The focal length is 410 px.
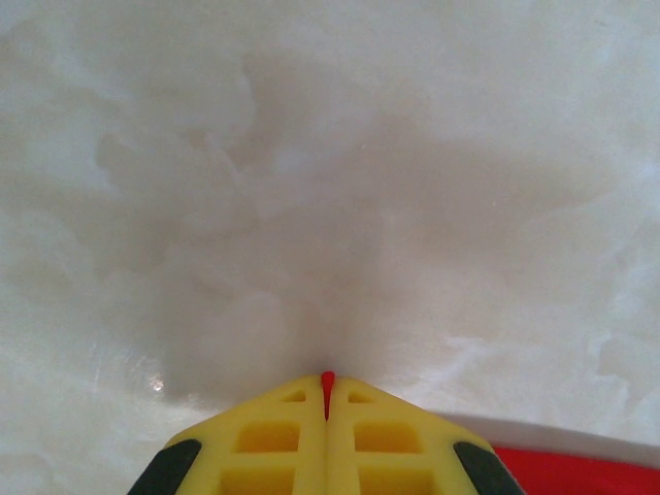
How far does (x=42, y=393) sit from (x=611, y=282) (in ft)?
0.431

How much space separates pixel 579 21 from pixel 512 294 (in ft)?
0.186

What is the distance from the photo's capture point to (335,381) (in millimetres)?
88

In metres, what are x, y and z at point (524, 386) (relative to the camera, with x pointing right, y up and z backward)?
(0.050, -0.034, -0.101)

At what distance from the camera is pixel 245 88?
74 millimetres

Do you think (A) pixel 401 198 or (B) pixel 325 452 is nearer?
(B) pixel 325 452

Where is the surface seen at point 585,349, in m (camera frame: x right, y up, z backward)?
(0.065, -0.024, -0.099)

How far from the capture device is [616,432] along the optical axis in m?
0.109

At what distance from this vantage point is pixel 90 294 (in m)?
0.082

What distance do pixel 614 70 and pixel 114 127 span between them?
9.8 centimetres

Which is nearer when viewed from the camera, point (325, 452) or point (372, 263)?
point (325, 452)

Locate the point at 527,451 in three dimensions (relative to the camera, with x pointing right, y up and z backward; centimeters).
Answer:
(5.5, -5.4, -10.8)

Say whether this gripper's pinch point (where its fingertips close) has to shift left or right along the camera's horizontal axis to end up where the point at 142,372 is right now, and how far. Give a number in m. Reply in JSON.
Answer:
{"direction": "left", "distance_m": 0.040}

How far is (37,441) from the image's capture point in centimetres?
9.1

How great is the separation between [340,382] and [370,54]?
6.6 centimetres

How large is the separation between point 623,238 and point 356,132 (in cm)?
6.7

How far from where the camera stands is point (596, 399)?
10.5 centimetres

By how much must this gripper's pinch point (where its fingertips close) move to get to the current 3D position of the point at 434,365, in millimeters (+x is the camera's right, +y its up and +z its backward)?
(26, 7, -2)

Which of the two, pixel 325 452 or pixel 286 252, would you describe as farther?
pixel 286 252

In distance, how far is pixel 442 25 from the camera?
0.075 metres

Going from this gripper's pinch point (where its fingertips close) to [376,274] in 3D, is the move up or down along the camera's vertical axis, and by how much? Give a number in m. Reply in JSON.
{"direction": "up", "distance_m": 0.029}

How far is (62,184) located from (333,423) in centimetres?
6.7

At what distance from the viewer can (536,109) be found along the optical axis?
0.081 metres

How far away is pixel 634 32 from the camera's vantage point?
0.258ft

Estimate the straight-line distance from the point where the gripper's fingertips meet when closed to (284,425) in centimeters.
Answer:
2.3
